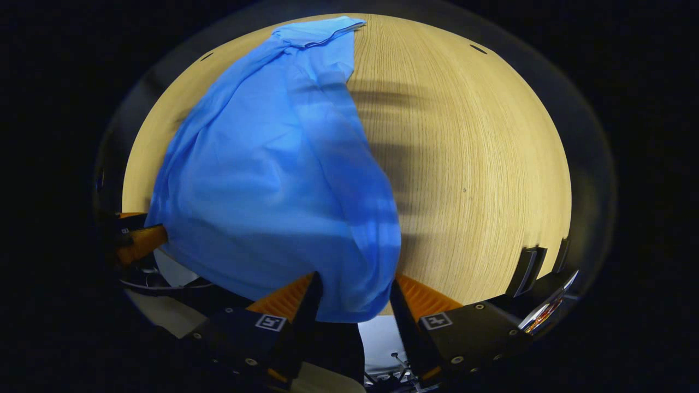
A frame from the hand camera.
Input: how far is it the shirt at (273, 164) to the table at (480, 164)
A rough figure will do.
Output: Approximately 19 cm.
Input: Is distance camera to the shirt at (273, 164) smaller than 30 cm? True or false?
Output: True.
Input: How far away does the table at (480, 164) sit from the point where this was shot? A rough figure will do.
Output: Approximately 13 cm.
